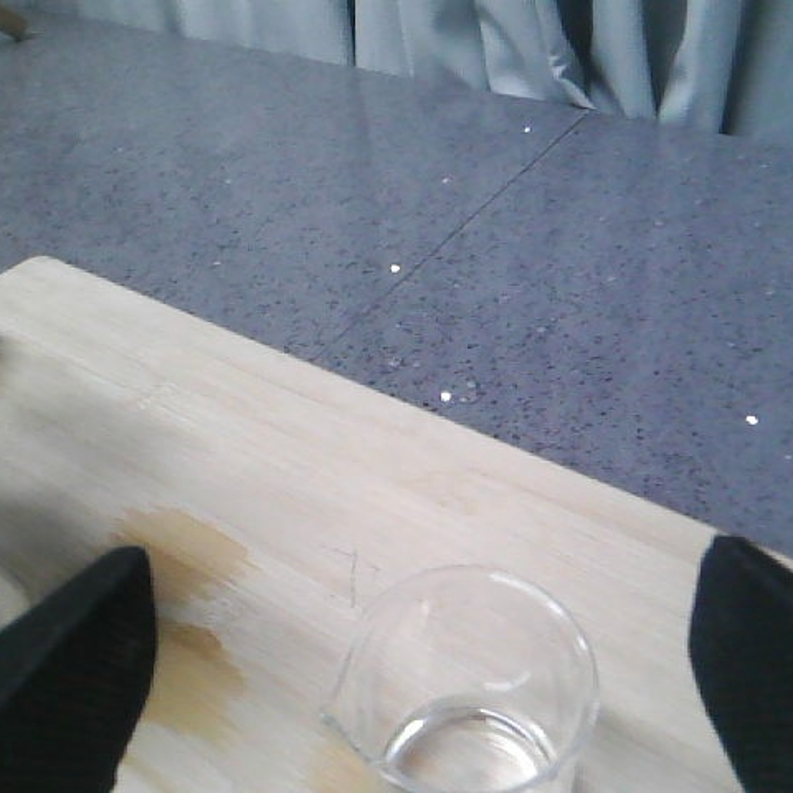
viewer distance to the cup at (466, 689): 188 mm
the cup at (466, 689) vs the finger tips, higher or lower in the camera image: Lower
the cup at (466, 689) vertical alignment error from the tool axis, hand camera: Down: 63 mm
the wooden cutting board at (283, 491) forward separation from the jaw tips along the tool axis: 145 mm
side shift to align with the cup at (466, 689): Right: 8 mm
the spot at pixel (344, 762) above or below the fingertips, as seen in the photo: Below
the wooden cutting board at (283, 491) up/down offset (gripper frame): Down: 61 mm
